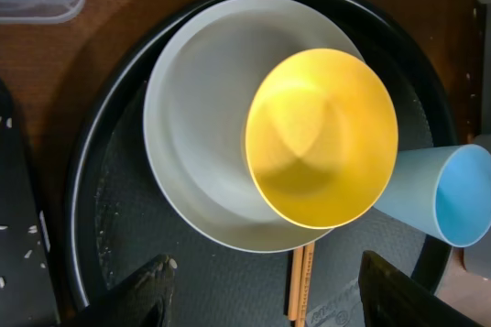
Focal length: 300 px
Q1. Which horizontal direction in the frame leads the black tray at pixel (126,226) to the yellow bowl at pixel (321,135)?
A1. right

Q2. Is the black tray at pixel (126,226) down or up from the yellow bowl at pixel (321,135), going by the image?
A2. down

